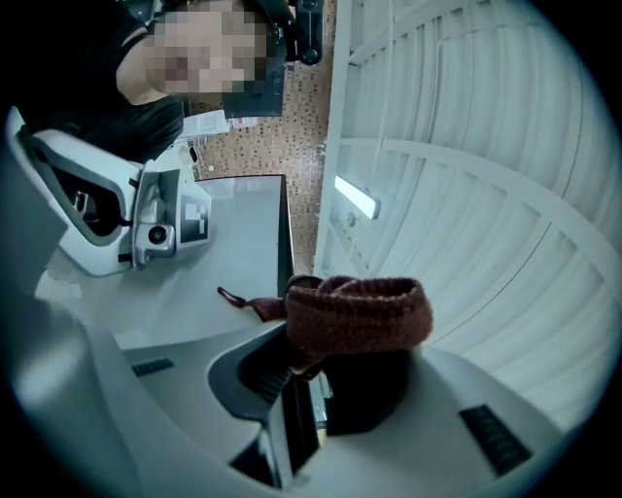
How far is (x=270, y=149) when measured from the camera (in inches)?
85.61

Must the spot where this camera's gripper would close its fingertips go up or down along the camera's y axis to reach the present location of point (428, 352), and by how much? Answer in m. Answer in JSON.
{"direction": "down", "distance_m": 0.934}

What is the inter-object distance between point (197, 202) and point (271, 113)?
197.8 centimetres

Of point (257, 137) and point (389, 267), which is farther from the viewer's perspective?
point (257, 137)

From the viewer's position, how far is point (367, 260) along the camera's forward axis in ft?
6.87

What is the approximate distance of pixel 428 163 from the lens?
93.9 cm

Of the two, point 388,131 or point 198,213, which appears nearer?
point 198,213

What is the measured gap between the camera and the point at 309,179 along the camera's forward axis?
2600mm

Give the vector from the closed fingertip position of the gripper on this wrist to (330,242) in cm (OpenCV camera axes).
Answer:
(56.2, -13.4, 340.0)

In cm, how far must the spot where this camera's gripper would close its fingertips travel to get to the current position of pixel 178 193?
16.5

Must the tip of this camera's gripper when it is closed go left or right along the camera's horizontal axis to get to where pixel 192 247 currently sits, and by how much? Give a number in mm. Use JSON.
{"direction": "left", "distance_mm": 129}

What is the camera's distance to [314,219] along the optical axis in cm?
315.2

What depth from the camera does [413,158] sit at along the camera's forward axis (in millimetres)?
1079

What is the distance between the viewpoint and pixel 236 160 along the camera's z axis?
218.6 cm

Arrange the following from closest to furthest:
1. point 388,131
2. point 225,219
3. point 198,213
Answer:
point 198,213
point 225,219
point 388,131

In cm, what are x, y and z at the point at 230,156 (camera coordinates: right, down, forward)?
(-131.9, -154.1, 211.4)

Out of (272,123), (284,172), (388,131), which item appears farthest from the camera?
(284,172)

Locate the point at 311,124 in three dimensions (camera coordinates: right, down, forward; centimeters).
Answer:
(6.0, -199.5, 201.5)

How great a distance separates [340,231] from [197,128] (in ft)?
9.89

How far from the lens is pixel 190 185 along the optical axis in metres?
0.13

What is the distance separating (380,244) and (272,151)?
88.48 inches

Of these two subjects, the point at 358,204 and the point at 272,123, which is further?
the point at 272,123

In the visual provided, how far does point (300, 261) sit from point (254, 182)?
3.43 meters

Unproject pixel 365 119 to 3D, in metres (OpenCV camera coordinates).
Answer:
(0.854, -1.867, 1.675)

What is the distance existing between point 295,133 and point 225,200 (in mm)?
2417

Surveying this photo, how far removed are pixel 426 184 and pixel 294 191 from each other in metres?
2.18

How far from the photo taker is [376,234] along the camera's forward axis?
6.042ft
